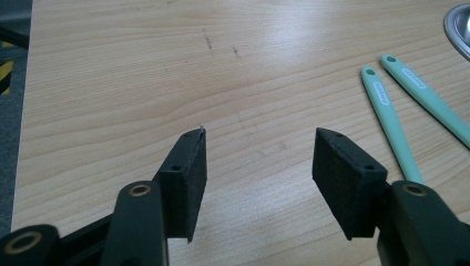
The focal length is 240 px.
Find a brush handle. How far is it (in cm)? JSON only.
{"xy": [418, 89], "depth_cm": 19.5}
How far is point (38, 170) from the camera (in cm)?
15.1
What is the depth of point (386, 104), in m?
0.184
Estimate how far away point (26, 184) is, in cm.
14.6
